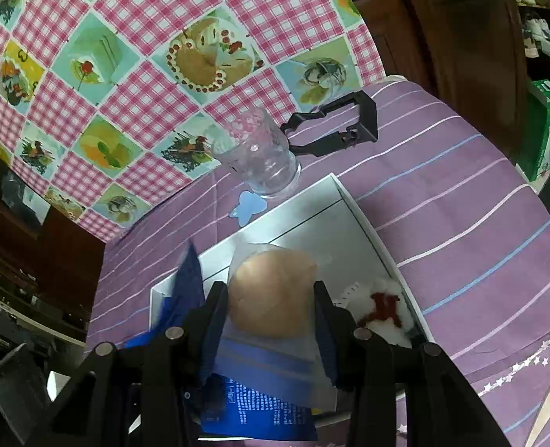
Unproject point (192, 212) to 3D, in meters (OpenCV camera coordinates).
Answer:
(-0.142, -0.019, 0.402)

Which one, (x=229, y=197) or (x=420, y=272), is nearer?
(x=420, y=272)

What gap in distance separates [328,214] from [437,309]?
143mm

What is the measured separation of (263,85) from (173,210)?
11.23 inches

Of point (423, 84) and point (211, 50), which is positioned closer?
point (211, 50)

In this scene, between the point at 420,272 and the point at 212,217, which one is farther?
the point at 212,217

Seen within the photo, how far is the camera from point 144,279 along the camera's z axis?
0.381 meters

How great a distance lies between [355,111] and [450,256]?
24.8 cm

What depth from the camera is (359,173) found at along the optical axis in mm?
254

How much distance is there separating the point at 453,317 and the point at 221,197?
13.58 inches

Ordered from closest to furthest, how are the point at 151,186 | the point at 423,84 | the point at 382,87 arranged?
the point at 382,87
the point at 423,84
the point at 151,186

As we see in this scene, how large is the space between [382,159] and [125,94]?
1.175 feet

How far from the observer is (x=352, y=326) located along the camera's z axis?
83 millimetres

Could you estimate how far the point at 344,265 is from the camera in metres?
0.207

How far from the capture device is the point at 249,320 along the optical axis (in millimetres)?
118

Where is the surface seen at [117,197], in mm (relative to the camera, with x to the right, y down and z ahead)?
(-345, -60, 449)

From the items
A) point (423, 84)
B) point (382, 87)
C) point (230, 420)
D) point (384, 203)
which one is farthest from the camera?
point (423, 84)

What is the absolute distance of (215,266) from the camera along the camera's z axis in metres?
0.277

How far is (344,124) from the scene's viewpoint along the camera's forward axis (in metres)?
0.309

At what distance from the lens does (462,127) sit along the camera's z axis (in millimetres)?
199

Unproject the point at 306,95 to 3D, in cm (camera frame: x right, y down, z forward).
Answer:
(5.3, -20.7, 34.9)

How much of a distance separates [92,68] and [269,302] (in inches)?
14.62

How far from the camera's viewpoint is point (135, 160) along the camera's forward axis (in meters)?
0.381
